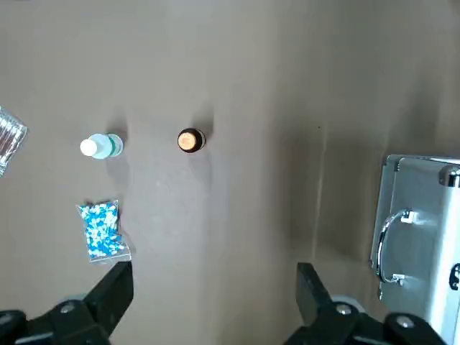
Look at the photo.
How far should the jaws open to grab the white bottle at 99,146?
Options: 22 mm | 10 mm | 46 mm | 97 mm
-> 46 mm
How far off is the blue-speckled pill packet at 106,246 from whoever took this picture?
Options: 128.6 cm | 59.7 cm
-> 59.7 cm
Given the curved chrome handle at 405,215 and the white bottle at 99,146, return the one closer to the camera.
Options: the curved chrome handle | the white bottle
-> the curved chrome handle
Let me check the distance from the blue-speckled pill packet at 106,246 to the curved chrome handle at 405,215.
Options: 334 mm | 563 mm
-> 563 mm
